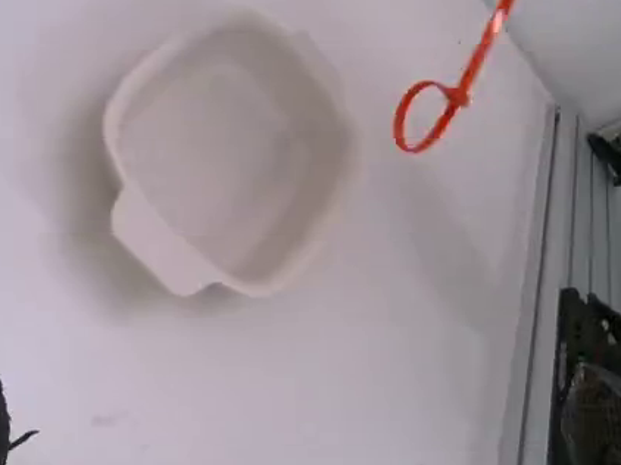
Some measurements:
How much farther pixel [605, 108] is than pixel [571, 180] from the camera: 16.2 centimeters.
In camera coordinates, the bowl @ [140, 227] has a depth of 26.9 centimeters.
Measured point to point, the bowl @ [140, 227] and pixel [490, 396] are 35.3 centimeters apart.
